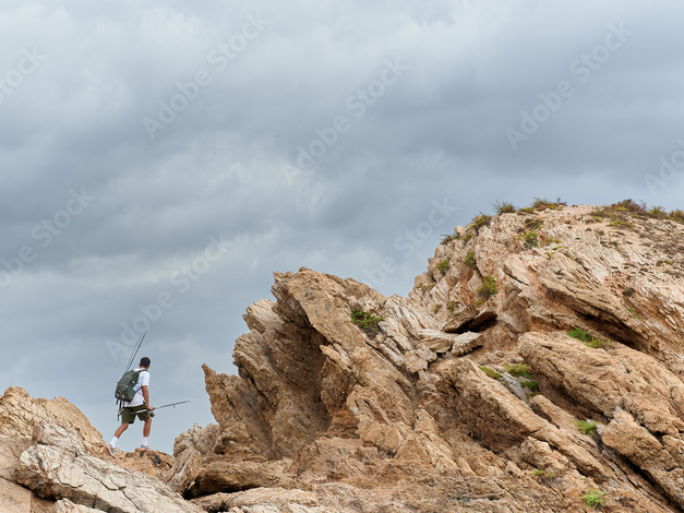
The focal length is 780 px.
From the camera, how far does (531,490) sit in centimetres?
2216

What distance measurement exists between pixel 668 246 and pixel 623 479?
14.4 m

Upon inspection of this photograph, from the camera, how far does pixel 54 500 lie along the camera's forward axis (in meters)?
20.0

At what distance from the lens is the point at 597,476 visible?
75.4 ft

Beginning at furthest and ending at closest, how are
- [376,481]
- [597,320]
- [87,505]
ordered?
[597,320], [376,481], [87,505]

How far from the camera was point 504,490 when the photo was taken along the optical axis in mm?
21981

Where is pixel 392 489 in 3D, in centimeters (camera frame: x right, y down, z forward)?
(144, 675, 2256)

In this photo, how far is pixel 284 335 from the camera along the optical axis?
3298 cm

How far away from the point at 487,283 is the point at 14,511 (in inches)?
840

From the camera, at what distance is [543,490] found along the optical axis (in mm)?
22194

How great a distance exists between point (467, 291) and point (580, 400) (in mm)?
10778

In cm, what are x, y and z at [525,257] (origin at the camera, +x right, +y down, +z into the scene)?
(757, 6, 3341)

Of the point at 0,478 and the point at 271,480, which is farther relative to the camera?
the point at 271,480

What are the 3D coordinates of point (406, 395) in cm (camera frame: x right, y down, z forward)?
(228, 500, 2815)

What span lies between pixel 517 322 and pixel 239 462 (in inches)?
470

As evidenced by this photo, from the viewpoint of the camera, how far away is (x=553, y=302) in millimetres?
29886

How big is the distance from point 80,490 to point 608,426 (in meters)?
15.5

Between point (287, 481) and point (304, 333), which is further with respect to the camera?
point (304, 333)

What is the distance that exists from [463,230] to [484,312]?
37.2 feet

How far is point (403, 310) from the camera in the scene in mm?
32805

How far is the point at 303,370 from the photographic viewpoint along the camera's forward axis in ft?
106

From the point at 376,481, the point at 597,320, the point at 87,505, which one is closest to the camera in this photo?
the point at 87,505

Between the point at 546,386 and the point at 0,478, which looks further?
the point at 546,386
